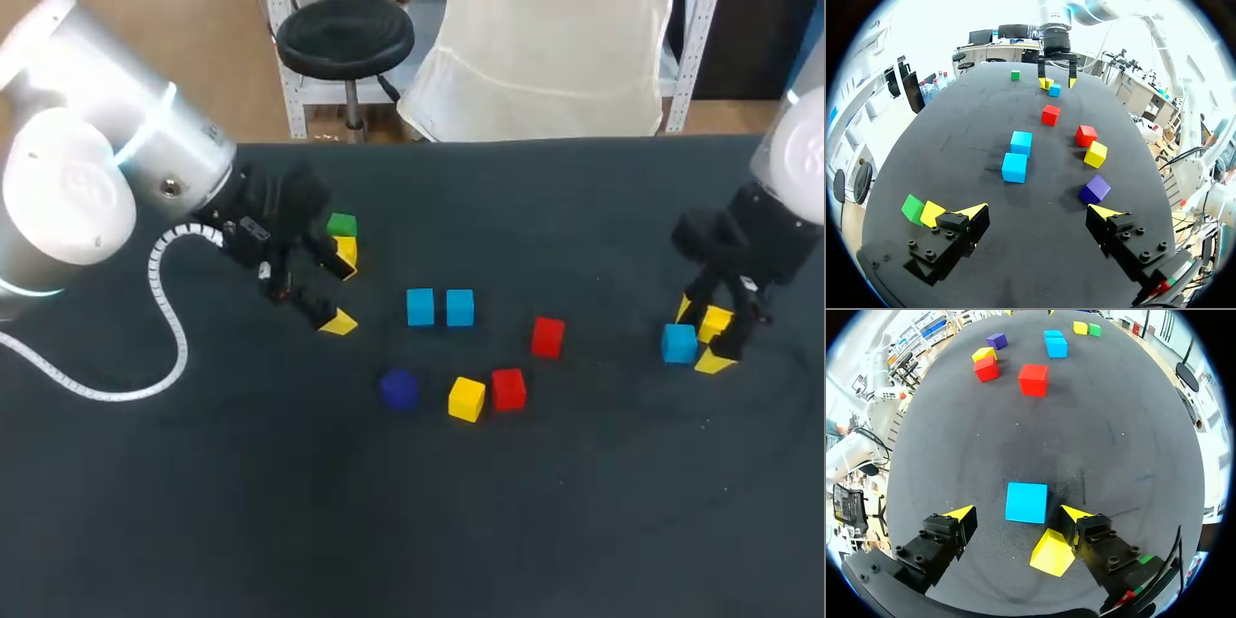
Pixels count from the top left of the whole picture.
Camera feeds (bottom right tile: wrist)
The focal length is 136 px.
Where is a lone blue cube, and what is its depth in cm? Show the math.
Location: (1026, 502)
Opposite edges: (1006, 501), (1047, 504)
Size in pixels = √((1047 − 1006)² + (504 − 501)²) = 41 px
True size ≈ 3.0 cm
Distance from the camera = focal length × true size / size in pixels = 136 × 3.0 / 41 = 10.0 cm
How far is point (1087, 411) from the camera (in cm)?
14.1
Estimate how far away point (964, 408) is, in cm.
17.4
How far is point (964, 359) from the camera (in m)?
0.228
